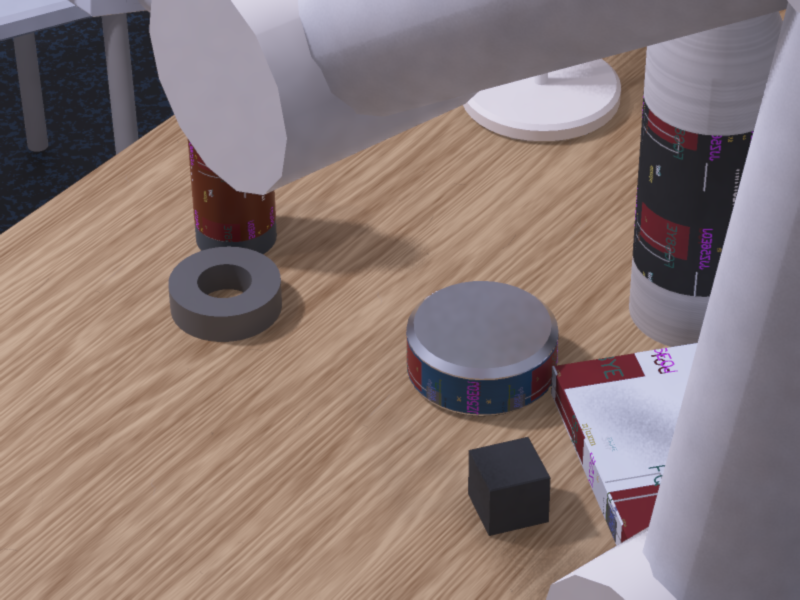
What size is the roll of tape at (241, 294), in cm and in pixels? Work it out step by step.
True size ≈ 6.5 cm
Opposite edges: (169, 294), (281, 294)
Size in pixels = 281 − 169 = 112 px
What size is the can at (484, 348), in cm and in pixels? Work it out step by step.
True size ≈ 8.3 cm
Opposite edges: (407, 348), (557, 348)
Size in pixels = 557 − 407 = 150 px
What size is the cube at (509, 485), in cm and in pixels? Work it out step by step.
True size ≈ 4.5 cm
Opposite edges: (499, 443), (519, 528)
Size in pixels = √((519 − 499)² + (528 − 443)²) = 87 px
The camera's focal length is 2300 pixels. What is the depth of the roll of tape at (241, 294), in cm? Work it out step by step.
Depth = focal length × true size ÷ size in pixels = 2300 × 6.5 ÷ 112 = 133.5 cm
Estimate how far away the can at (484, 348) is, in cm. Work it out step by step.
Depth = focal length × true size ÷ size in pixels = 2300 × 8.3 ÷ 150 = 127.3 cm
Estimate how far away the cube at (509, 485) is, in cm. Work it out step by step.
Depth = focal length × true size ÷ size in pixels = 2300 × 4.5 ÷ 87 = 119.0 cm
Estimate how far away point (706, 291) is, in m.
1.29
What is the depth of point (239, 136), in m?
0.90
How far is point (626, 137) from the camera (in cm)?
148.6
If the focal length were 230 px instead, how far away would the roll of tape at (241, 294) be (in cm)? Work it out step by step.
Depth = focal length × true size ÷ size in pixels = 230 × 6.5 ÷ 112 = 13.3 cm
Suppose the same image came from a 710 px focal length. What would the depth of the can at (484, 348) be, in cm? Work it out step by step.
Depth = focal length × true size ÷ size in pixels = 710 × 8.3 ÷ 150 = 39.3 cm
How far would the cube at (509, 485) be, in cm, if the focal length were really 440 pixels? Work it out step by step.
Depth = focal length × true size ÷ size in pixels = 440 × 4.5 ÷ 87 = 22.8 cm
